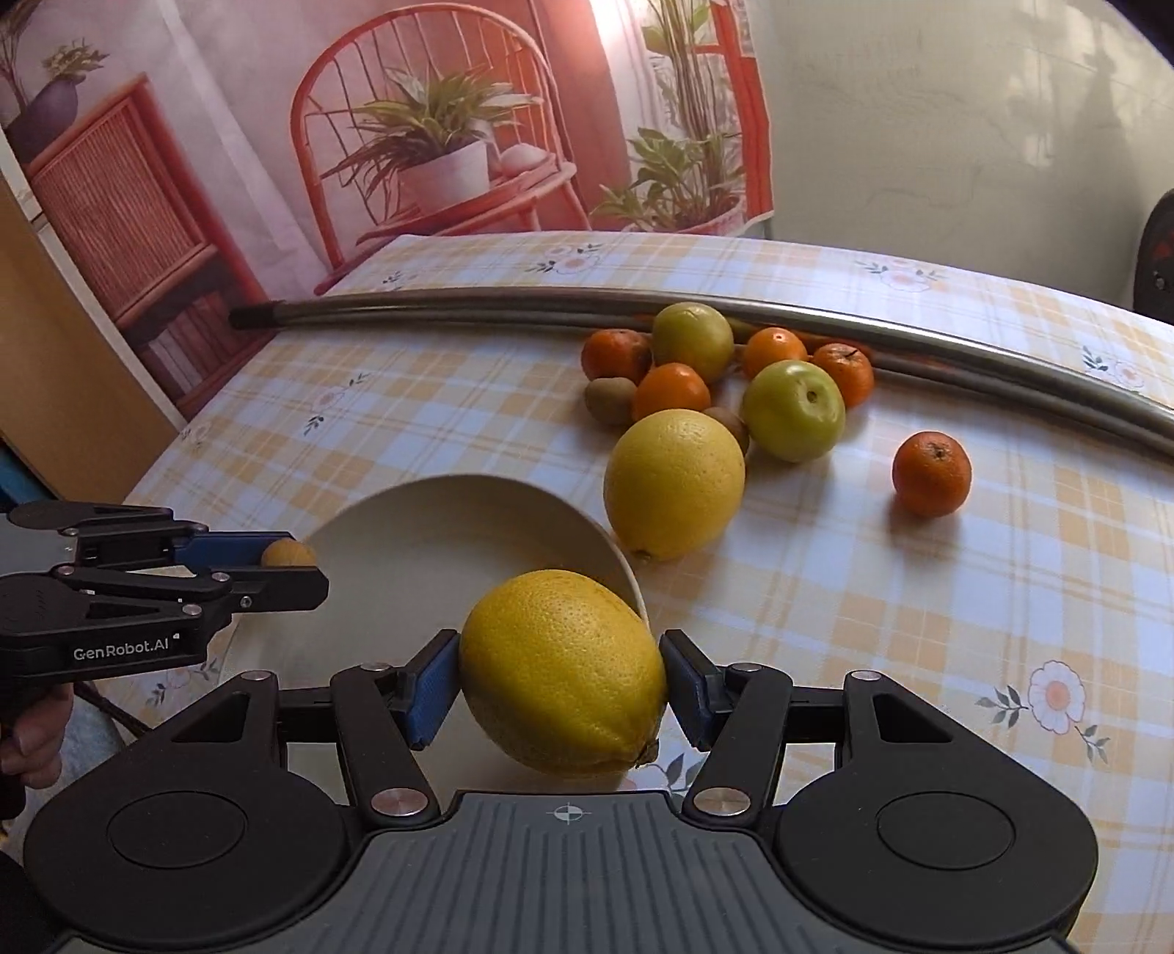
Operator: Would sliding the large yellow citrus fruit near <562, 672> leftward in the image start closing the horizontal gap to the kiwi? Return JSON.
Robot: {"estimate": "yes"}
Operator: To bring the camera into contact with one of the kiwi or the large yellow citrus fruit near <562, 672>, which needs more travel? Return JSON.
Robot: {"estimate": "the kiwi"}
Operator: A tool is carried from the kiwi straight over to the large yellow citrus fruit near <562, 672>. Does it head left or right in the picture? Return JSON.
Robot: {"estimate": "right"}
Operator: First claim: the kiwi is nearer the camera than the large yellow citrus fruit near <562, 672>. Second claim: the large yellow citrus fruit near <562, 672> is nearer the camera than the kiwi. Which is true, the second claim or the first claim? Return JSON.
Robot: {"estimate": "the second claim"}
